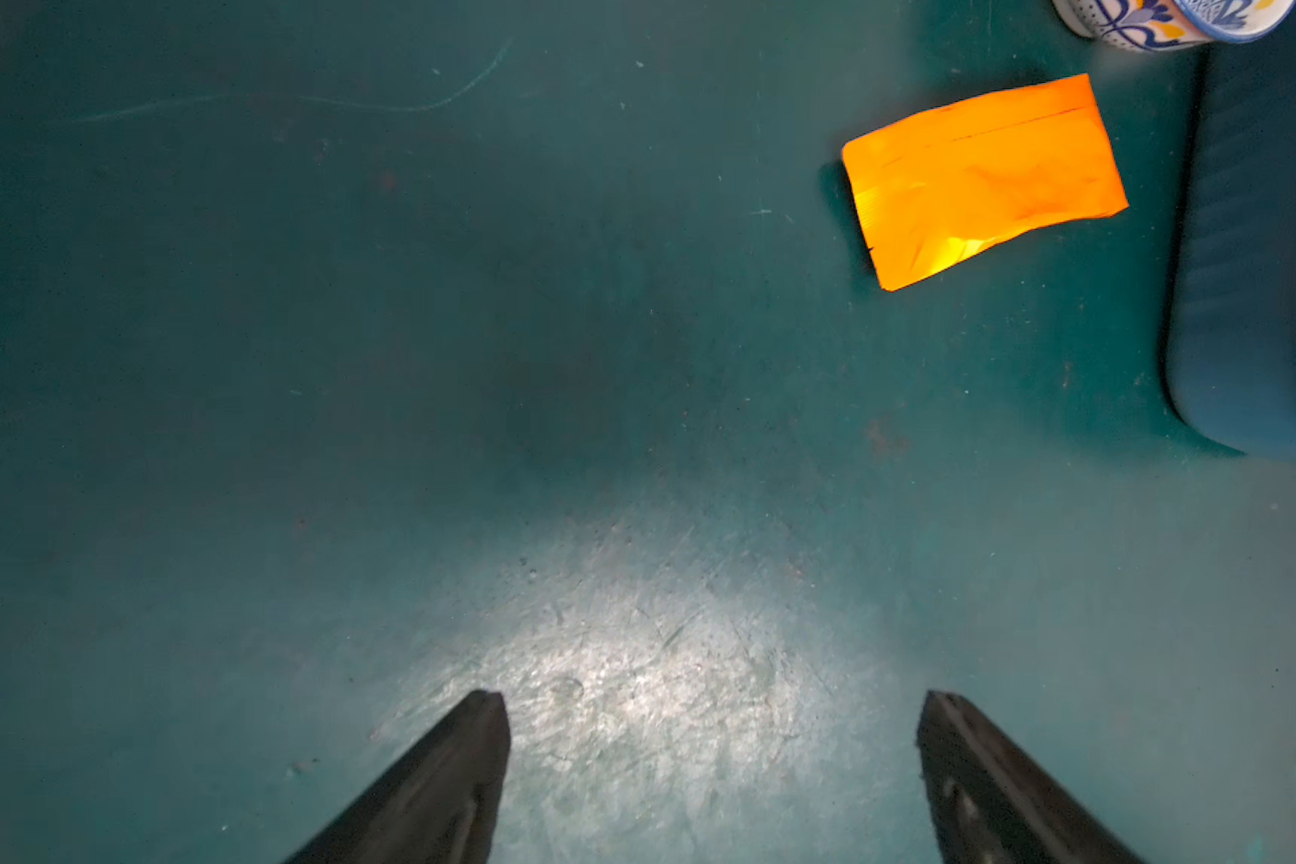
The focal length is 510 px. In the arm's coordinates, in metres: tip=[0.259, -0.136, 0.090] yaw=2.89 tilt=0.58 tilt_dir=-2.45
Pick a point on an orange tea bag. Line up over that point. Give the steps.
Orange tea bag: pixel (991, 167)
Spot straight below the gripper: (632, 597)
Gap right in the picture ≈ 0.137 m
Gap up in the picture ≈ 0.150 m
Picture right, in the arm's axes = (cos(yaw), sin(yaw)) = (cos(2.89), sin(2.89)) = (-0.969, 0.249)
Picture up, in the arm's axes = (-sin(yaw), cos(yaw)) = (-0.249, -0.969)
Move = gap right × picture right + gap up × picture up = 0.137 × (-0.969, 0.249) + 0.150 × (-0.249, -0.969) = (-0.170, -0.111) m
New position = tip + move = (0.259, -0.136) + (-0.170, -0.111) = (0.089, -0.247) m
Distance to move = √((-0.170)² + (-0.111)²) = 0.203 m
Lined up before the move (within 0.02 m)? 0.203 ≥ 0.02, so no
